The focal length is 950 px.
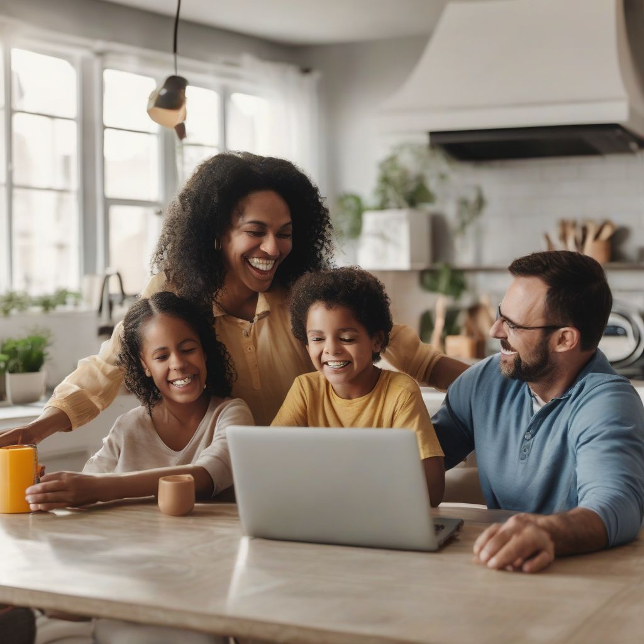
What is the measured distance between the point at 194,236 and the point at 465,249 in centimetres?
419

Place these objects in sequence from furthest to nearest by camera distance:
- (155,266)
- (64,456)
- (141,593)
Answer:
(64,456), (155,266), (141,593)

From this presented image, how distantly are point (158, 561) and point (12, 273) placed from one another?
4.07 m

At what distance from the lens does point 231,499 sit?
200 cm

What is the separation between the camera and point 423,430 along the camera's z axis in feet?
6.15

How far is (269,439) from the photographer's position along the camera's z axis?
1.49m

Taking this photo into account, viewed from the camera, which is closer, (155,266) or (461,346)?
(155,266)

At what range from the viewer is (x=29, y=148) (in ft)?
17.2

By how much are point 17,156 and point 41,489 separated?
3790 millimetres

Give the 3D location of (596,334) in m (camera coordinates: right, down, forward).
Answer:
(0.52, 0.02, 1.80)

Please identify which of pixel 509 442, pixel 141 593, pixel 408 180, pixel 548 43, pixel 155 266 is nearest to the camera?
pixel 141 593

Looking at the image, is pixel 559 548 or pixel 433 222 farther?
pixel 433 222

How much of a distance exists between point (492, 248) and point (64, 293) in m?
2.77

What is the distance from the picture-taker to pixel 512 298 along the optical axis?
182cm

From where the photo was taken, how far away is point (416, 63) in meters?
6.54

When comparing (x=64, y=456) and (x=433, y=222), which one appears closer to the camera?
(x=64, y=456)

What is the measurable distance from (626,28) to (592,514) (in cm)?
440

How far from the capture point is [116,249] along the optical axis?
579 centimetres

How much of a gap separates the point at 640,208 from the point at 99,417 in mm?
3501

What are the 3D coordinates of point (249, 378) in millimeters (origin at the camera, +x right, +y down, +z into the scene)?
(-173, 136, 2268)

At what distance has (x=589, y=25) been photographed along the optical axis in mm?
4613

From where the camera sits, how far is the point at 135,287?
231 inches

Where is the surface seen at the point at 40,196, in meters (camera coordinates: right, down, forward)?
(-1.58, -0.71, 5.32)
